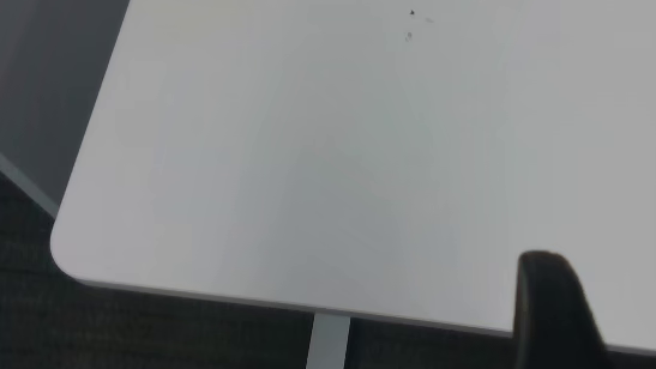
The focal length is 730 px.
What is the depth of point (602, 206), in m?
0.50
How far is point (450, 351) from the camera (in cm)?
137.7
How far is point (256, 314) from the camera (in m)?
1.41
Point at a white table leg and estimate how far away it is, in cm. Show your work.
Position in the image: (320, 368)
Edge pixels: (305, 363), (343, 368)
Span in pixels = sqrt((343 - 305)**2 + (368 - 363)**2) = 38 px
Actual span ~ 7.1 cm
Distance from the camera = focal length * actual span / span in pixels = 730 * 7.1 / 38 = 136.4 cm
